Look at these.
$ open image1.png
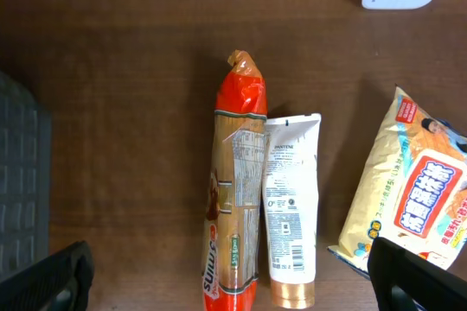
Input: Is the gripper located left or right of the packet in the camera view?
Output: left
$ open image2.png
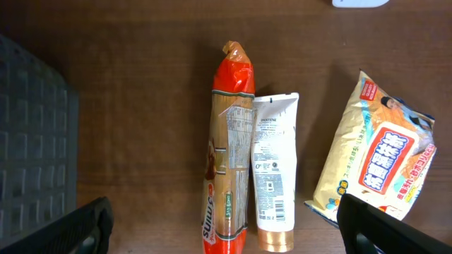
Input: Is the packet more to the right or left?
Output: right
